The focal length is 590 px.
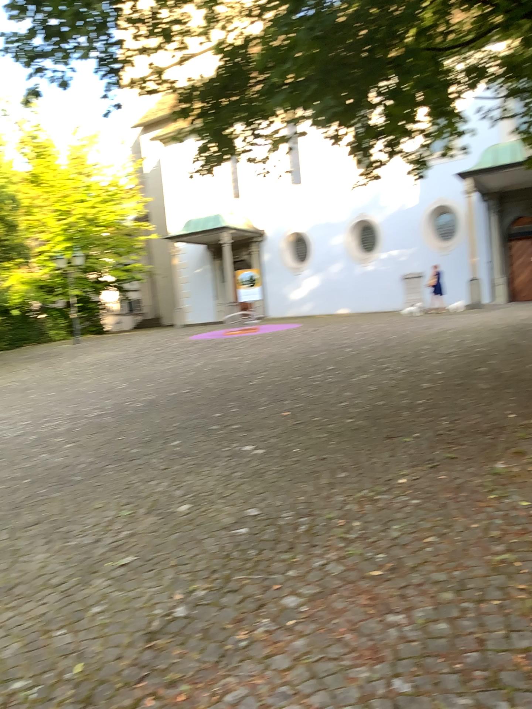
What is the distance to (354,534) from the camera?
312 centimetres

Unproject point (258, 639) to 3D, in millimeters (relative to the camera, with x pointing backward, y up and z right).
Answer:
(-2289, -1140, -28)

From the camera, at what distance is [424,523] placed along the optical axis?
10.3ft

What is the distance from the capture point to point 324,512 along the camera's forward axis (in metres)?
3.50

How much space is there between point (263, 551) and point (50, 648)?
110 centimetres

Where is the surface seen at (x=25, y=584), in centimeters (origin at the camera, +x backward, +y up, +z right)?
(-309, -125, -126)

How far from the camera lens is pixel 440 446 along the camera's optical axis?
4.61m

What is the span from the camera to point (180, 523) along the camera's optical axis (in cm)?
362

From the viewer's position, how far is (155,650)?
2.30 m

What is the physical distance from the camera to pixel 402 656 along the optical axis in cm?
207

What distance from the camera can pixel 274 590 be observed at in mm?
2652

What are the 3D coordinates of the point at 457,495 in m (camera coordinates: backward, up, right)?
(-3.47, -0.88, 1.14)

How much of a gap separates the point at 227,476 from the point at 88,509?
3.36 ft

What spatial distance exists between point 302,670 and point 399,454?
2.63 m

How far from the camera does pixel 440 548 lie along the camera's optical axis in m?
2.82

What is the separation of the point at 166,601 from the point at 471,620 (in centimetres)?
131
